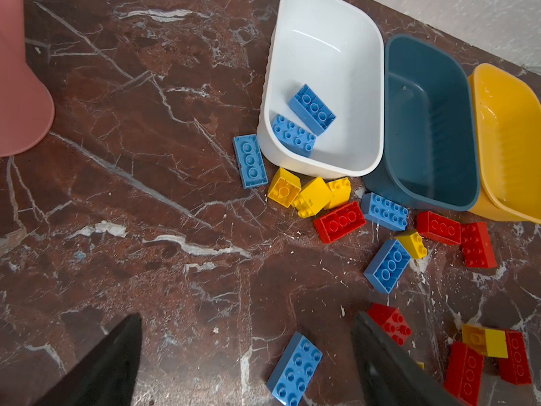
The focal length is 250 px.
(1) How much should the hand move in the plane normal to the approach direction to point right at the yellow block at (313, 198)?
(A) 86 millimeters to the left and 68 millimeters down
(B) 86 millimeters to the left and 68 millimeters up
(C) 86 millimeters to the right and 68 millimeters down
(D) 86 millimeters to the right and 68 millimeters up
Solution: C
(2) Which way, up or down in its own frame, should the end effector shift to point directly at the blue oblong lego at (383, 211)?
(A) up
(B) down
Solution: B
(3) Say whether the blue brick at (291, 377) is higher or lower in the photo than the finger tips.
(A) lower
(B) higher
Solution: A
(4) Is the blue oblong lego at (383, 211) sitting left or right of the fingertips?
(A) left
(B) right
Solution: B
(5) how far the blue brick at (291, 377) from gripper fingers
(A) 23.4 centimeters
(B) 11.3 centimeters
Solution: A
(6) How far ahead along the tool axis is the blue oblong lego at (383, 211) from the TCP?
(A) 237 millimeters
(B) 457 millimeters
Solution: A
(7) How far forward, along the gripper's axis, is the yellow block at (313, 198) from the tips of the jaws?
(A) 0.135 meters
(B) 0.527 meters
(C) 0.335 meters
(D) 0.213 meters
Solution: D
